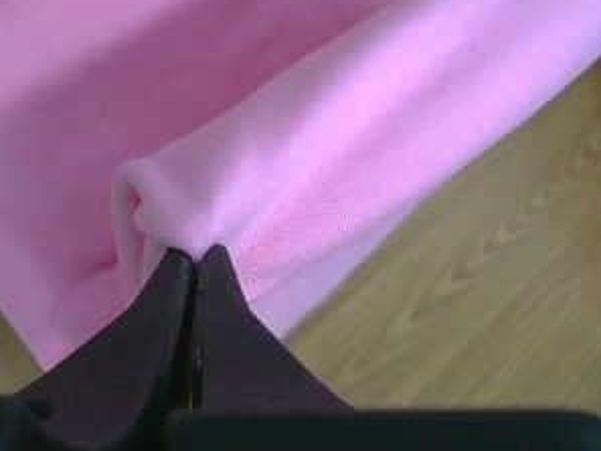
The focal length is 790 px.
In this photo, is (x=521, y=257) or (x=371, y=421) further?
(x=521, y=257)

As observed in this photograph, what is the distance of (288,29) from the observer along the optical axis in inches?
12.77

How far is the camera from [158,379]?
8.4 centimetres

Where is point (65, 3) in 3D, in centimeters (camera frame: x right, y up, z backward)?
(-8.2, 7.8, -26.6)

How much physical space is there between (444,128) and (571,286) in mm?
374

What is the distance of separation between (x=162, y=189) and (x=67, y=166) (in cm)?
13.8

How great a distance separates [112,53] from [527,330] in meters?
0.324

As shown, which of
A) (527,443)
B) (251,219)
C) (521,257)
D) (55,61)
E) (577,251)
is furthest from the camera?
(577,251)

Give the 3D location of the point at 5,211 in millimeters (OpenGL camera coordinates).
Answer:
(-101, 5, -263)

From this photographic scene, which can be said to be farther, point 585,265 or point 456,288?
point 585,265

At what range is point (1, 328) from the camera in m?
0.272

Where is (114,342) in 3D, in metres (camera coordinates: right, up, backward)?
(-0.022, -0.014, -0.095)

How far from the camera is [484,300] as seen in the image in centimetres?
46.3

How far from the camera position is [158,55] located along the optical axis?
29.0 cm

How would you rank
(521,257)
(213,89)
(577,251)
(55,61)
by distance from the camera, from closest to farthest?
(55,61), (213,89), (521,257), (577,251)

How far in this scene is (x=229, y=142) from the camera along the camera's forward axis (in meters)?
0.156

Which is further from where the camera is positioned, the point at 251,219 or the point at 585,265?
the point at 585,265

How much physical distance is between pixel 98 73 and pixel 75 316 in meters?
0.087

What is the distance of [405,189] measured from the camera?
178 millimetres

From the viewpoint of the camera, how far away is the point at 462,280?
17.55 inches

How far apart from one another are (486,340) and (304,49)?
0.224 meters

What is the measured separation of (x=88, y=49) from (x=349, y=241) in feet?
0.484

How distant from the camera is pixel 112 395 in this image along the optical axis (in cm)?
7.8
